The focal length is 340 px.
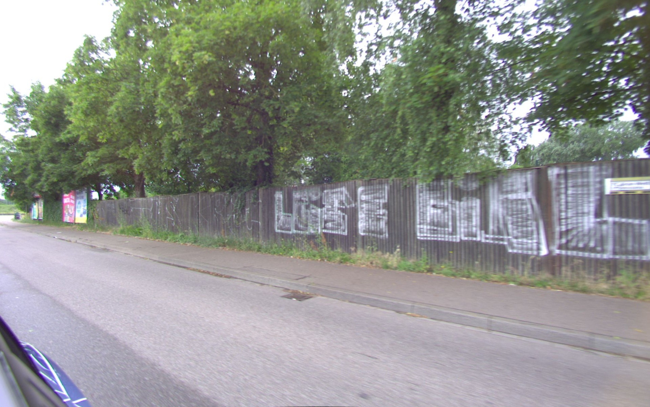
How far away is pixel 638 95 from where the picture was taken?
7069mm

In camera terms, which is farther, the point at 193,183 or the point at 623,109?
the point at 193,183

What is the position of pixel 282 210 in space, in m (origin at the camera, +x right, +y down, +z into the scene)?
(-1.17, 0.24, 10.46)

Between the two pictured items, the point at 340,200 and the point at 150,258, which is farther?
the point at 150,258

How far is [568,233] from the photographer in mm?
5723

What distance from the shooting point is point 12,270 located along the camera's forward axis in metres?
8.53

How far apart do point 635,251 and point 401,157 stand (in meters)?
4.36

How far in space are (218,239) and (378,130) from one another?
7.03 meters

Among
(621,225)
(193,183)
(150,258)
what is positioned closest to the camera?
(621,225)

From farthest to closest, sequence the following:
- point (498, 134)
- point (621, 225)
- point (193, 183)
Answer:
point (193, 183) → point (498, 134) → point (621, 225)

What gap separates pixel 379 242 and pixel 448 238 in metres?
1.67

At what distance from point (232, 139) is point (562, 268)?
737 cm

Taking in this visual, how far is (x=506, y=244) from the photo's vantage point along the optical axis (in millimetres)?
6250

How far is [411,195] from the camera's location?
24.8 feet

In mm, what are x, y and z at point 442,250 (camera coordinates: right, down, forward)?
(2590, 994, 7148)

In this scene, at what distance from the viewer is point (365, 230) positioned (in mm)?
8432

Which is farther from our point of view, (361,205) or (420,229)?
(361,205)

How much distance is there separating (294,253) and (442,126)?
5077 mm

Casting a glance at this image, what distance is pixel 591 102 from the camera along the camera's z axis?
7.90 metres

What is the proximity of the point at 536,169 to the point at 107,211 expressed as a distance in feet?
76.5

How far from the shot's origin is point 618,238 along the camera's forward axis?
5.34 m

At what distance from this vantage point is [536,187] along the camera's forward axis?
6.01 m

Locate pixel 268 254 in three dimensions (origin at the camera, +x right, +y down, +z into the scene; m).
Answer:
(-1.50, 1.47, 9.81)
